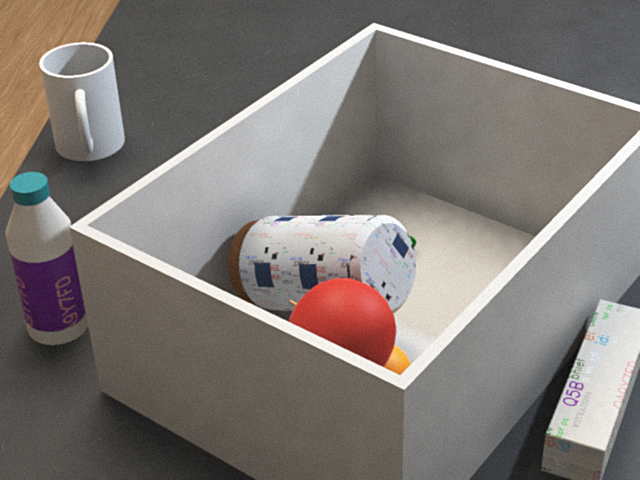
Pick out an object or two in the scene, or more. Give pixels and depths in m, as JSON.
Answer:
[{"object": "bottle", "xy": [44, 263], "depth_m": 0.985}]

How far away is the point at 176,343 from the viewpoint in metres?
0.879

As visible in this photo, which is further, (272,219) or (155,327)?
(272,219)

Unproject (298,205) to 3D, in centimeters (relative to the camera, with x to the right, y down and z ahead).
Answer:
(-2.0, -3.3, 112.7)

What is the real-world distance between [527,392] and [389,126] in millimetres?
348

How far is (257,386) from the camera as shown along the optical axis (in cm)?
84.2

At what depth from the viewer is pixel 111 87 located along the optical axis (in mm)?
1246

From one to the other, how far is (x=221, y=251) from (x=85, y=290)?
16.1 centimetres

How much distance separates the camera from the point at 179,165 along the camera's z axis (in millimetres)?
956

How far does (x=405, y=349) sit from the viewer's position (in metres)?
1.017

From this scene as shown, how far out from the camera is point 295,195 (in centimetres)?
111.6

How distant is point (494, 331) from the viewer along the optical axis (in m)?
0.836

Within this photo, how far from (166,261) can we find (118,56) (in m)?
0.543

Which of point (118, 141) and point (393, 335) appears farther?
point (118, 141)

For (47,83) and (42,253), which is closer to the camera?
(42,253)

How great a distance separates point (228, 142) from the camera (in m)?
1.000

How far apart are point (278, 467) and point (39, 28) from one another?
2.617 metres

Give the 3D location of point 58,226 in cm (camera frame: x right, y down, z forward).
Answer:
(-21.6, -1.1, 98.1)
